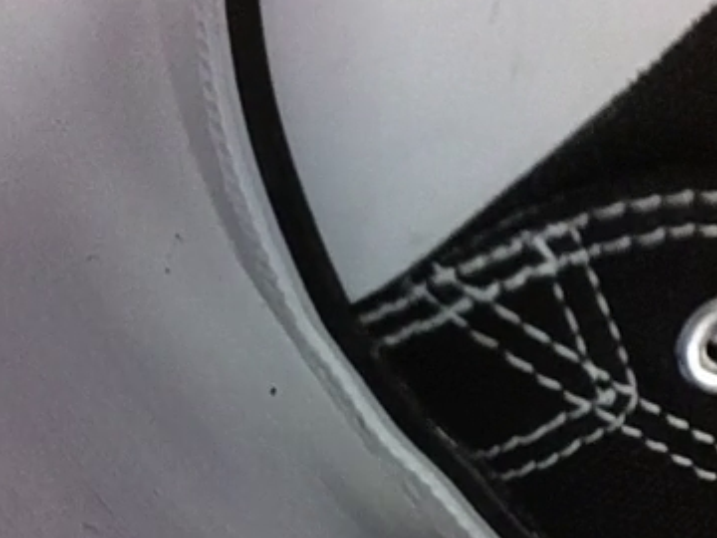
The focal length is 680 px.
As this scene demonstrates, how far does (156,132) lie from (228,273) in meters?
0.023

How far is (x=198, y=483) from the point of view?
0.091m

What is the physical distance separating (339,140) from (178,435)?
46 millimetres

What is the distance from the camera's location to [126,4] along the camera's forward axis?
9.3cm

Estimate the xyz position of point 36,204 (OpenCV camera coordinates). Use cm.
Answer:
(-4.7, -1.0, 9.2)

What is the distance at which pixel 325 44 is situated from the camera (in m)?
0.093

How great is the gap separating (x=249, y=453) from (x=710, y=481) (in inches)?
2.36

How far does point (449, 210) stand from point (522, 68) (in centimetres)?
2.4

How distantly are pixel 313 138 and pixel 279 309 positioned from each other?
0.024 meters

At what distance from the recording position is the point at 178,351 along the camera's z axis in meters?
0.091

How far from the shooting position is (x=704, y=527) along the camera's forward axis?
68mm

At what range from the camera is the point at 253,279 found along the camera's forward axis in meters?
0.091

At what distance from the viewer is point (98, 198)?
0.092 meters

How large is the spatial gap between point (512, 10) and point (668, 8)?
0.025m

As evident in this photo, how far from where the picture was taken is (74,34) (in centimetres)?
9.2

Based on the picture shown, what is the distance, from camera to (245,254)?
9.2 centimetres

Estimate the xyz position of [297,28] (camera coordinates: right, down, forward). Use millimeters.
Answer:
(-9, -34, 93)

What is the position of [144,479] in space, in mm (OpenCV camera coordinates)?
(-31, 29, 91)
